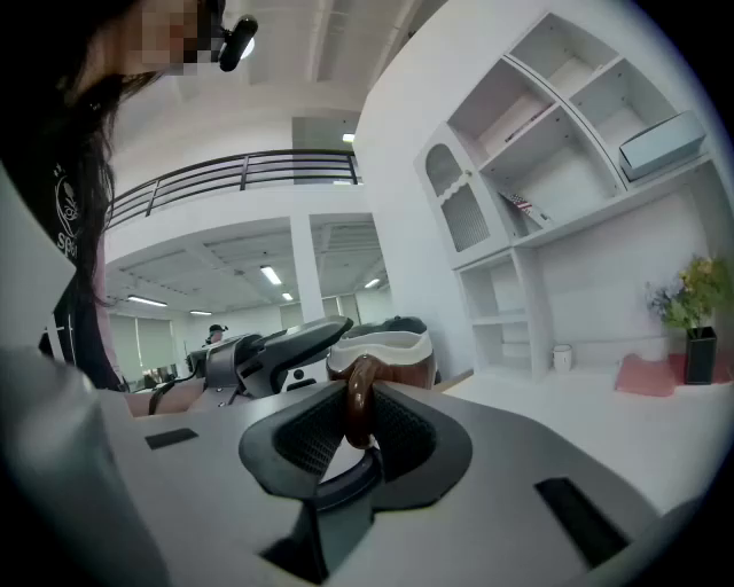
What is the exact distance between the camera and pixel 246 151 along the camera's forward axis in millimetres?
1962

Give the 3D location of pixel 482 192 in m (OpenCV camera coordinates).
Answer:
(0.453, -0.397, 0.544)

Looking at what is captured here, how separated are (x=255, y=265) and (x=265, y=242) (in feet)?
2.741

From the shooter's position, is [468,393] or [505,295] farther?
[505,295]

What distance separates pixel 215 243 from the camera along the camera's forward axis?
2.061 metres

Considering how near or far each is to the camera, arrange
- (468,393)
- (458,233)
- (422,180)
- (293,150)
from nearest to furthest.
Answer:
(468,393)
(458,233)
(422,180)
(293,150)

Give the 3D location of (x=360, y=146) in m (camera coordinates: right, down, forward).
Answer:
(-0.070, -2.121, 2.047)

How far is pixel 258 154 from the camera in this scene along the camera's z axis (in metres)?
1.914

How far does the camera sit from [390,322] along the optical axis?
43.39 inches

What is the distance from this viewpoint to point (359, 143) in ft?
6.771

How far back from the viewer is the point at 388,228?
183.4 cm

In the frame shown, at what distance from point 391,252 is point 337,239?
1431 mm

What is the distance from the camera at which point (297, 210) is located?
5.981ft

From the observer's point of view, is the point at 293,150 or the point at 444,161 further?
the point at 293,150

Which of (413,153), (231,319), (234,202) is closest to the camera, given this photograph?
(413,153)

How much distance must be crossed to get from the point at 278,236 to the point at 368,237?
5.183ft

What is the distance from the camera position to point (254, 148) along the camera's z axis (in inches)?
79.31

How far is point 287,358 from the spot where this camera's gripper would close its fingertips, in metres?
0.062

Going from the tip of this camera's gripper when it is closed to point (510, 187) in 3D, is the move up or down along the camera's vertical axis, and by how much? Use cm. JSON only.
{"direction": "up", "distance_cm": 54.0}

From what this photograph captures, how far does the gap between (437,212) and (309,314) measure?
140.6cm

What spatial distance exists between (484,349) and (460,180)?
79.3 centimetres

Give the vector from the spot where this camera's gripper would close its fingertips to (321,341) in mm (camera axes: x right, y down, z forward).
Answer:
(-28, -16, 26)

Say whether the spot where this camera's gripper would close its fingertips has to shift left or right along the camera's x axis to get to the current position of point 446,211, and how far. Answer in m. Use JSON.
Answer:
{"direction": "right", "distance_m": 0.394}

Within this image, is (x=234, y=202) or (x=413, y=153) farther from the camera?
(x=234, y=202)

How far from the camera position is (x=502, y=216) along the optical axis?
0.518 metres

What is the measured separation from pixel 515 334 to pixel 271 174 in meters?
3.114

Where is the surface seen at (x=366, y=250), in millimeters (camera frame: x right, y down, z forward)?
(17, -928, 3623)
